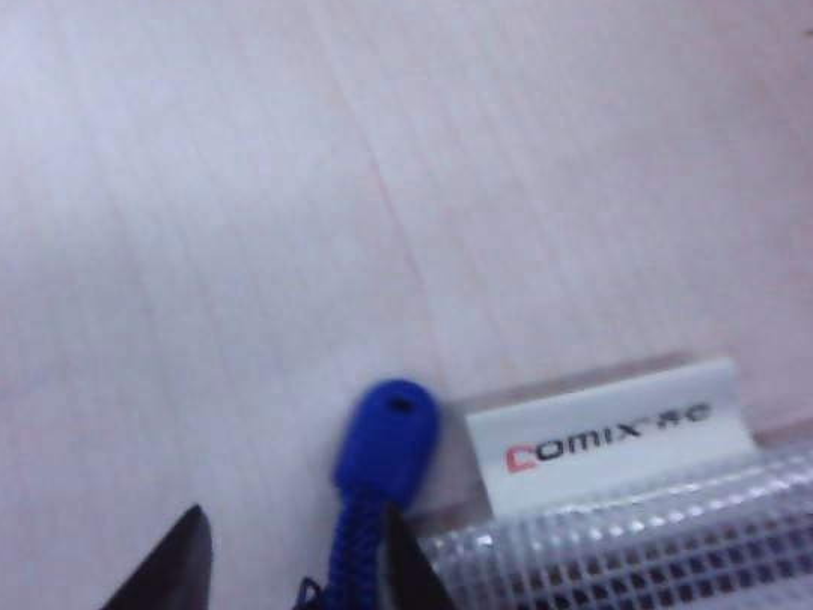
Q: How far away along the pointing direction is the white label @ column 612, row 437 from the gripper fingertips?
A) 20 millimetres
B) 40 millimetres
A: A
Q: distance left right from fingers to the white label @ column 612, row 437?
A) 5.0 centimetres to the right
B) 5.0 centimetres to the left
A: A
